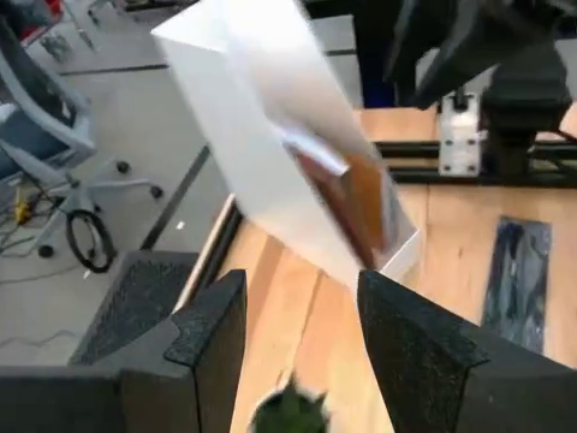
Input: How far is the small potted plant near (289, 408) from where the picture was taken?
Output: 33.7 cm
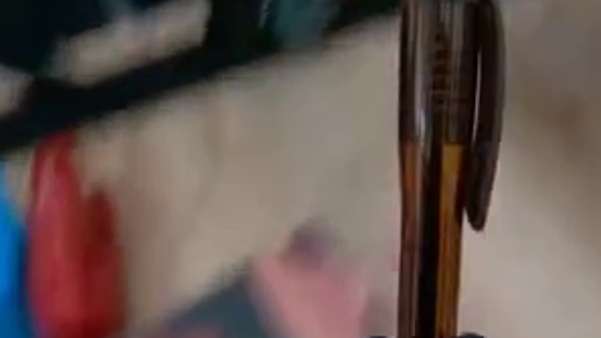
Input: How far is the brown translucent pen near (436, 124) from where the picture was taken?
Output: 9.2 cm
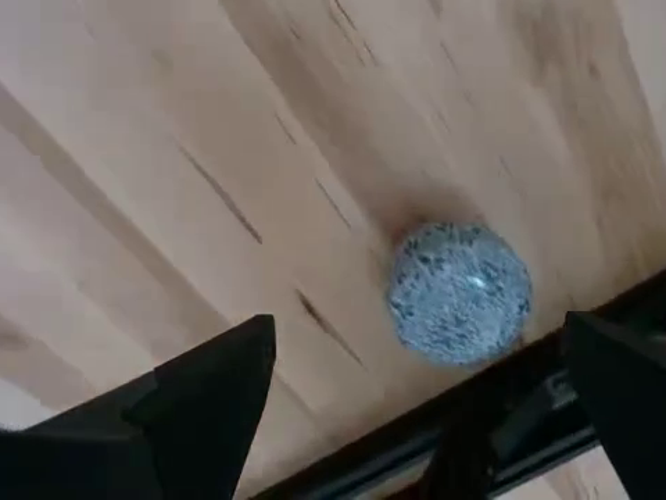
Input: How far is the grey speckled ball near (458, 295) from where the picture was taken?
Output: 18.1 cm
